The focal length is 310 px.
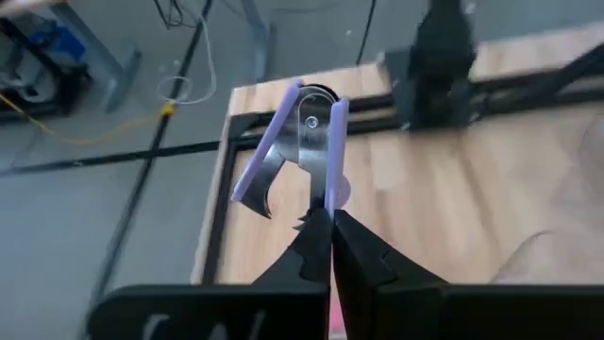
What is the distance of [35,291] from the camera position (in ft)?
5.013

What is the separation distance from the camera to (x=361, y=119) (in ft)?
1.808

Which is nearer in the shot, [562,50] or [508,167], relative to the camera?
[508,167]

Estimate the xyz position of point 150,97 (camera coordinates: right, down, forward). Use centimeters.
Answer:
(-113.9, -55.5, 224.6)

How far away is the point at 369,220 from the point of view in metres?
0.455

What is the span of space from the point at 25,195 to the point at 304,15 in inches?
90.73

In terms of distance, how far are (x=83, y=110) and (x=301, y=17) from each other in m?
1.845

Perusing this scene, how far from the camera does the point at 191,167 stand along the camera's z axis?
1761 millimetres

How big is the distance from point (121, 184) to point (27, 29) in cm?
160.6

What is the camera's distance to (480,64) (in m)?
0.570

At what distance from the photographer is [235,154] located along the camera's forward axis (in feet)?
1.910

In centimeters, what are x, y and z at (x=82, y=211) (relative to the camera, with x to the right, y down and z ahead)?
(-129.6, 22.3, 176.6)

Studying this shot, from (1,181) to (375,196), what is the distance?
8.911 ft

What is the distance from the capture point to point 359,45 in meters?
2.041

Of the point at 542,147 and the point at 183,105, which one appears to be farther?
the point at 183,105

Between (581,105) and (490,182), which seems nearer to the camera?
(490,182)

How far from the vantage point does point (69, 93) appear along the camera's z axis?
2414mm

